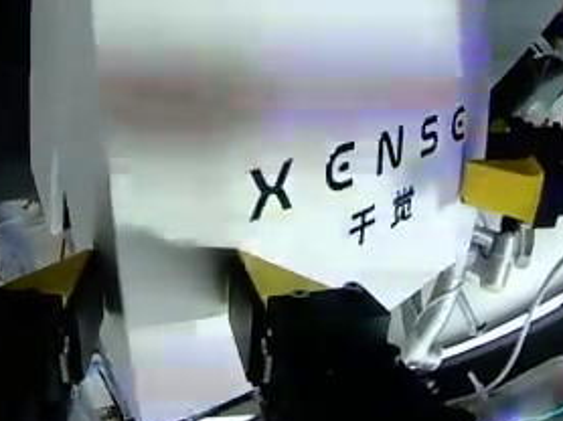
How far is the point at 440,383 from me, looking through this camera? Depth: 204.3 inches.
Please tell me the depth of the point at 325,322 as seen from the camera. Approximately 3.2 inches.
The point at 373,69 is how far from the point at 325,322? They're about 3.3 inches apart.
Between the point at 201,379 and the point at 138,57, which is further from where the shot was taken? The point at 201,379.
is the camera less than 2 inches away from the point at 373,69 No
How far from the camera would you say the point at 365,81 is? It's about 5.1 inches away.
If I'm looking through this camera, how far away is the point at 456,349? Its depth is about 209.0 inches.
